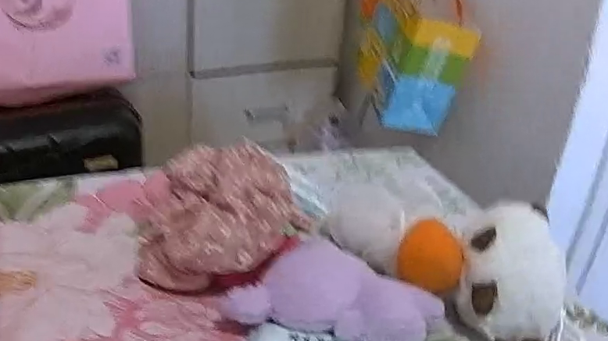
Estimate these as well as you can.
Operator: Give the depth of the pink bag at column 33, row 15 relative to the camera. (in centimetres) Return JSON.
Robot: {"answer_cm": 82.7}
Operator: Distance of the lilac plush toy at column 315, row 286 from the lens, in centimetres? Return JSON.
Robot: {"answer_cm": 32.2}
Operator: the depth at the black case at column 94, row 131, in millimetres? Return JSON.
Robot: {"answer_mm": 881}
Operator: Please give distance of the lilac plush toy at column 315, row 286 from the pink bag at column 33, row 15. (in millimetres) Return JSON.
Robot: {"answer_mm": 747}
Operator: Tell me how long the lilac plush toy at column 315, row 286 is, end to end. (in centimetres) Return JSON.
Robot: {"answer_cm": 10.4}
